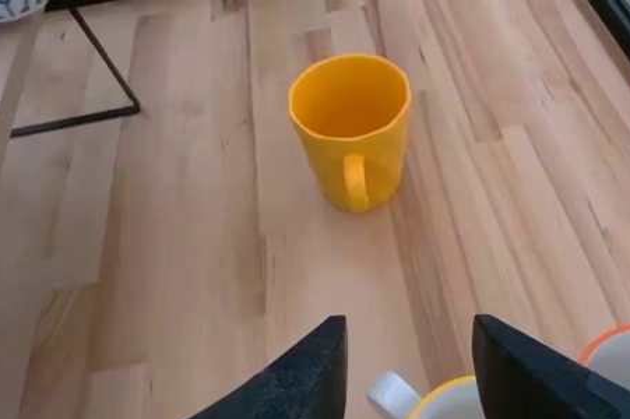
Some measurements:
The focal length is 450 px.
Not the length, the width: how wide is the yellow dotted mug?

3.0 inches.

Before I go further, how long is the yellow dotted mug?

4.7 inches.

